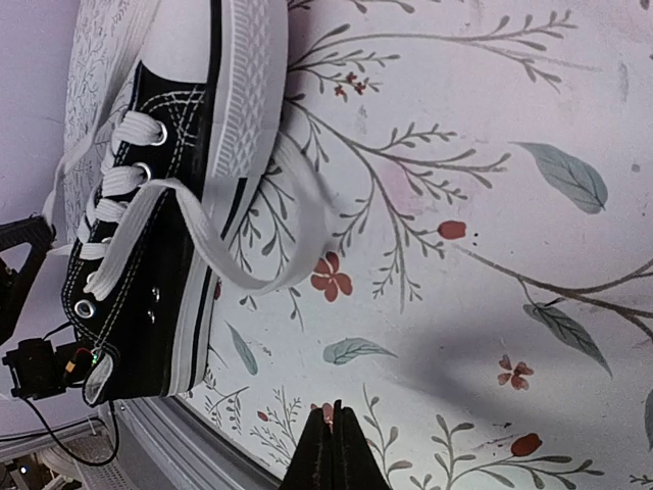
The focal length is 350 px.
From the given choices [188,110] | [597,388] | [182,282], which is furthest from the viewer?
[182,282]

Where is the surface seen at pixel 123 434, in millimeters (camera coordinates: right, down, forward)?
(-335, 314, 444)

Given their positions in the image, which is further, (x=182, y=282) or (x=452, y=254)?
(x=182, y=282)

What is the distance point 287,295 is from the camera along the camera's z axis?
138mm

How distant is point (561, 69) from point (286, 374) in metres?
0.150

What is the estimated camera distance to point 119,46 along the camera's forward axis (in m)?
0.257

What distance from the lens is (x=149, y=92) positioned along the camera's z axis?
102 millimetres

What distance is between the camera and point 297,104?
0.401 feet

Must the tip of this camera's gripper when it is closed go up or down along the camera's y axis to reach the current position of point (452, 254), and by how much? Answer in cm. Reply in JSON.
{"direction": "up", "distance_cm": 4.9}

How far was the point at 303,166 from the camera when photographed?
0.123m

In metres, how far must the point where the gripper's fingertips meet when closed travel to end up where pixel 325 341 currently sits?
0.038

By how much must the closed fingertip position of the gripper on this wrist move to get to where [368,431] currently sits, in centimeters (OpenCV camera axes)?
(1.4, 2.0, 2.7)

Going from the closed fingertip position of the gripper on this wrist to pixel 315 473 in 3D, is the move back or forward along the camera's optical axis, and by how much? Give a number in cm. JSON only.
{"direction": "back", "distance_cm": 3.2}

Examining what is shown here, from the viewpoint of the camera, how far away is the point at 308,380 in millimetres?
137

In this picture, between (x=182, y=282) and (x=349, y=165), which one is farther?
(x=182, y=282)

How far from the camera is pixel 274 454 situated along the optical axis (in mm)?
164

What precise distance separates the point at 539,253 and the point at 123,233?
0.136 metres

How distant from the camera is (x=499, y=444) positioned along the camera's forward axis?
8.7 cm

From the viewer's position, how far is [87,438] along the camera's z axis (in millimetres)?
593

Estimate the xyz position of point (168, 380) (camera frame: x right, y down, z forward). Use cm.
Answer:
(-9.0, 7.8, 17.4)

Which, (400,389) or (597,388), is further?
(400,389)

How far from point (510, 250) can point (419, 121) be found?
0.044 metres

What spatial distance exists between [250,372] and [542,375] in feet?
0.437

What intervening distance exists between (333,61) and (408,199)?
5.5cm

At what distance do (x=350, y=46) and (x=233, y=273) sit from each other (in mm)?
91

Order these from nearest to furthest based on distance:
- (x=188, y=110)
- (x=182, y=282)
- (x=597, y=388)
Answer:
(x=597, y=388)
(x=188, y=110)
(x=182, y=282)

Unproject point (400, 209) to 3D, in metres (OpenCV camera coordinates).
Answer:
(0.021, -0.010, 0.102)
